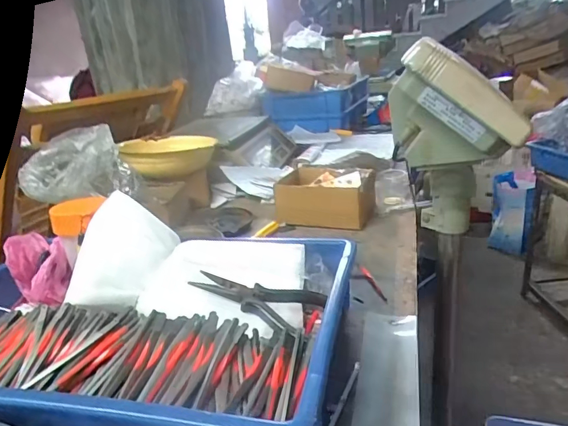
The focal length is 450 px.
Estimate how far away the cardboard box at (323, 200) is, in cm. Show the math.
Edges: (273, 192), (375, 199)
Physical span across the view ≈ 17.2 cm
Span in the image = √((375 - 273)² + (199 - 192)²) = 102 px
Depth = focal length × physical span / span in the image = 450 × 17.2 / 102 = 75.9 cm
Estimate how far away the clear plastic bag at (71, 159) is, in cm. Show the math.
Edges: (18, 187), (135, 173)
Physical span across the view ≈ 18.6 cm
Span in the image = √((135 - 18)² + (187 - 173)²) = 118 px
Depth = focal length × physical span / span in the image = 450 × 18.6 / 118 = 70.9 cm
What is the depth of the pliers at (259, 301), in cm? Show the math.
Edges: (188, 282), (324, 306)
Physical span across the view ≈ 14.8 cm
Span in the image = √((324 - 188)² + (306 - 282)²) = 138 px
Depth = focal length × physical span / span in the image = 450 × 14.8 / 138 = 48.3 cm
